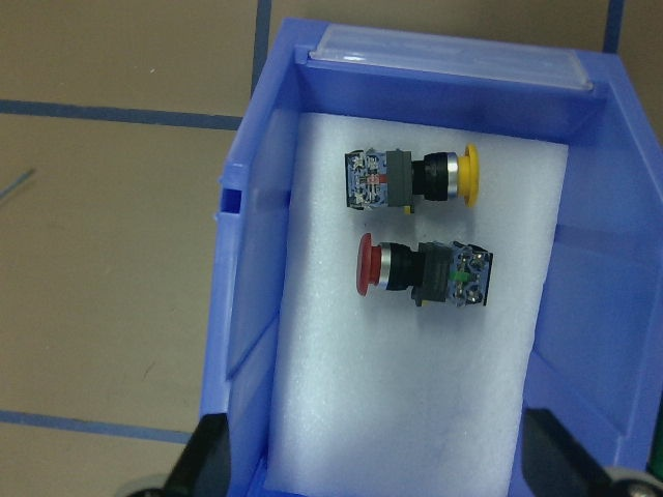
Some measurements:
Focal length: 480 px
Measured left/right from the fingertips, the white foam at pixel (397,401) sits 2.9 centimetres right.
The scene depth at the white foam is 32.6 centimetres.
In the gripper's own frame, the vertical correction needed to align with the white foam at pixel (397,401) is 6.3 centimetres down.
